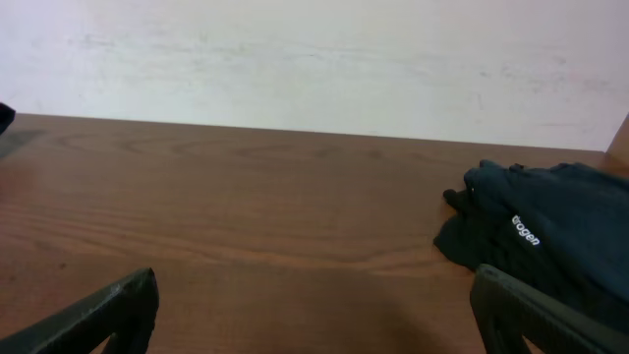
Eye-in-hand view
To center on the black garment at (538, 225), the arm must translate right.
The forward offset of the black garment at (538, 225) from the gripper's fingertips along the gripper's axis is 198 millimetres.
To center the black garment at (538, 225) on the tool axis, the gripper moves 226 millimetres right and 107 millimetres down.
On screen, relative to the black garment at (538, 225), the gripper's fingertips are lower.
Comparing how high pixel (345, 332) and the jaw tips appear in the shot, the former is lower.
